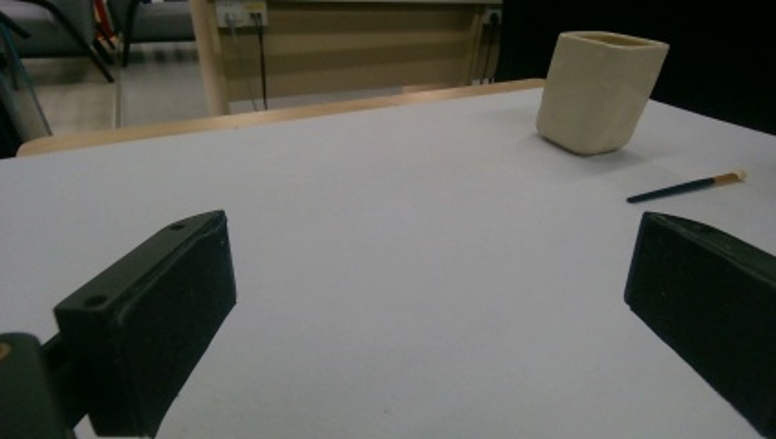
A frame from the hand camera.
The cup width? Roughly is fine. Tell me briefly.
Best guess: 0.10 m.
